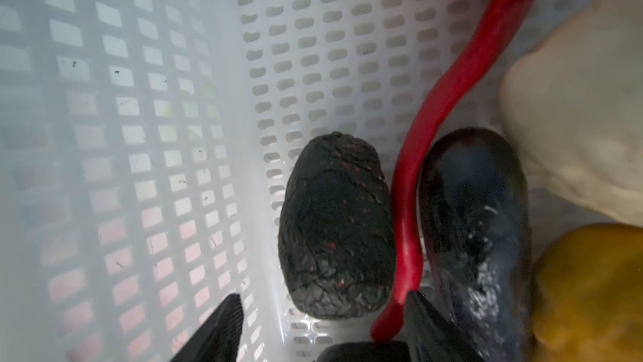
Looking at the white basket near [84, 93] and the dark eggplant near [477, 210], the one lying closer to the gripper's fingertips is the dark eggplant.
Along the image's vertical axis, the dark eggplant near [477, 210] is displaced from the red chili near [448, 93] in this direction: down.
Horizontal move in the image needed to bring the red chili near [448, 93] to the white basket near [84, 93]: left.
